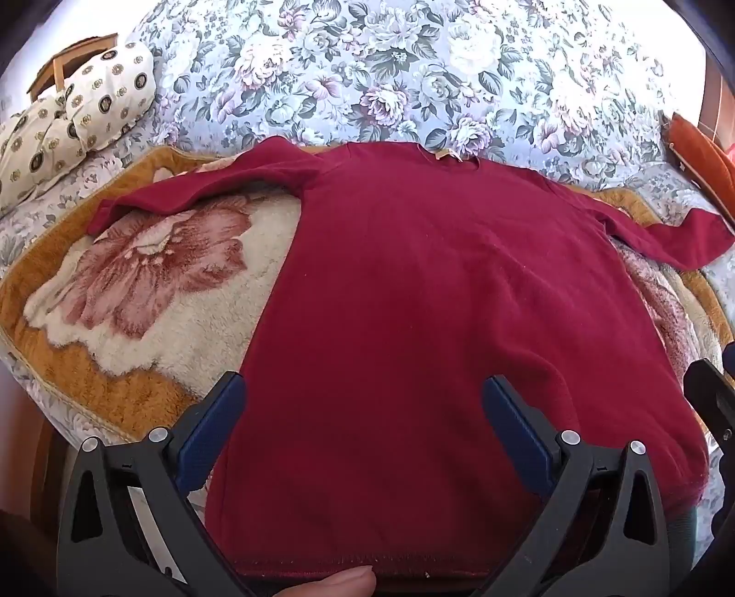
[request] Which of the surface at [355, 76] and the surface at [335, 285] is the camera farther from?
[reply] The surface at [355, 76] is further.
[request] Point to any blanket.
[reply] [152, 285]
